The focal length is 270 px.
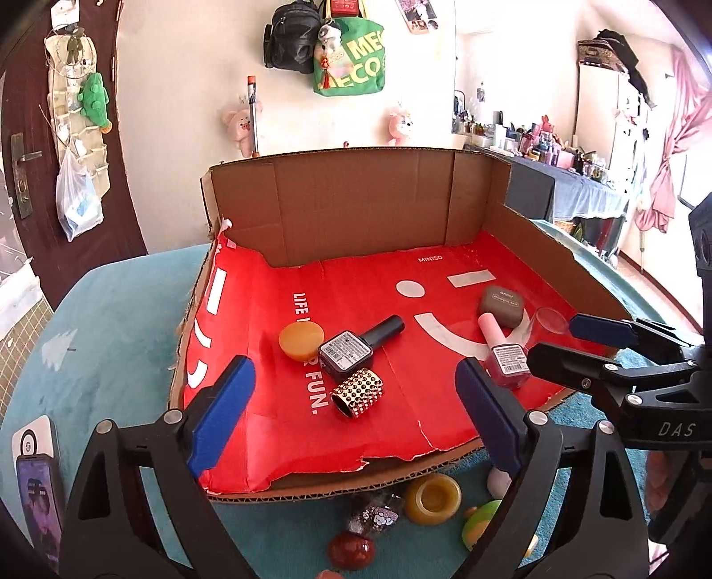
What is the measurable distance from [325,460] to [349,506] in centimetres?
3.4

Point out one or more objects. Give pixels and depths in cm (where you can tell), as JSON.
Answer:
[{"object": "yellow cup", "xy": [432, 497], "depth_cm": 12.0}, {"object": "open cardboard box", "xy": [356, 205], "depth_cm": 30.5}, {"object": "black nail polish bottle", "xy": [352, 350], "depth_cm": 20.1}, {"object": "orange half-ball", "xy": [301, 341], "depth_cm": 21.2}, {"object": "gold studded cylinder", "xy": [357, 393], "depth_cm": 16.8}, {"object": "phone", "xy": [38, 503]}]

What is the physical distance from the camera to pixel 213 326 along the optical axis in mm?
199

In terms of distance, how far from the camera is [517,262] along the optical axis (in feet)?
1.000

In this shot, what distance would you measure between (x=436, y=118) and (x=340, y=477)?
1.568m

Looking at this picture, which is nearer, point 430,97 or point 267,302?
point 267,302

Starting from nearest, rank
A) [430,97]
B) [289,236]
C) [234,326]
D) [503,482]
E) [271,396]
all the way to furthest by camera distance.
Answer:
[503,482], [271,396], [234,326], [289,236], [430,97]

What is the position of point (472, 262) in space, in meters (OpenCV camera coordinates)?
(0.159, -0.028, 0.342)

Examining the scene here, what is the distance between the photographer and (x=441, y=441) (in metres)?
0.152

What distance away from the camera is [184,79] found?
78.8cm

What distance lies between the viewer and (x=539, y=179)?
913 mm

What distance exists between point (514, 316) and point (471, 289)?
0.072 meters

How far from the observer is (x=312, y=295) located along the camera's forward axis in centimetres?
28.7

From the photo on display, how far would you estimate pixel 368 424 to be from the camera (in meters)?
0.171

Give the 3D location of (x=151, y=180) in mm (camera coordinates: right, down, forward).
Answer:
(-988, -509, 1005)

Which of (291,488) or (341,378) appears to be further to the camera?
(341,378)

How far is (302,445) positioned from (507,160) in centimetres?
140.5

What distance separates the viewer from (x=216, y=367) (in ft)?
0.573
